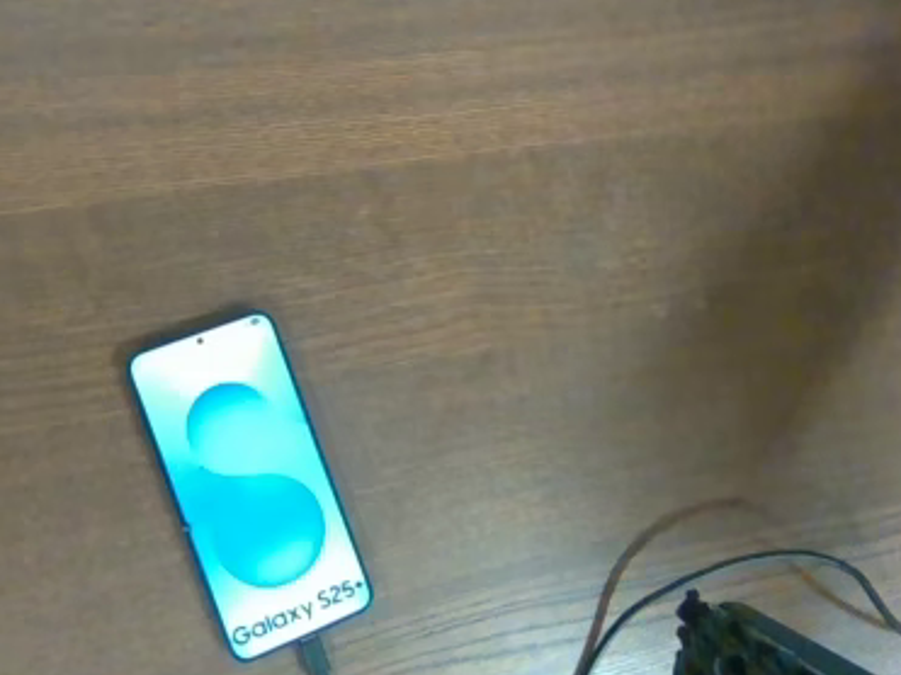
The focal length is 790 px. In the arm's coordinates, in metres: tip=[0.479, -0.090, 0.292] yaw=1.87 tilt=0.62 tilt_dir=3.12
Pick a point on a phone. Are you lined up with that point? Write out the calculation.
Phone: at (224, 413)
Going straight down, the gripper lands at: (198, 503)
Error right in the image ≈ 0.011 m
Error up in the image ≈ 0.043 m
Image right, in the arm's axes = (cos(yaw), sin(yaw)) = (cos(1.87), sin(1.87)) = (-0.295, 0.956)
Image up, in the arm's axes = (-sin(yaw), cos(yaw)) = (-0.956, -0.295)
Move = error right * image right + error up * image up = 0.011 * (-0.295, 0.956) + 0.043 * (-0.956, -0.295) = (-0.044, -0.002) m
Goal = tip + move = (0.479, -0.090) + (-0.044, -0.002) = (0.435, -0.092) m
Length of the move = sqrt((-0.044)^2 + (-0.002)^2) = 0.044 m
Lined up (within 0.02 m)? 0.044 >= 0.02, so no
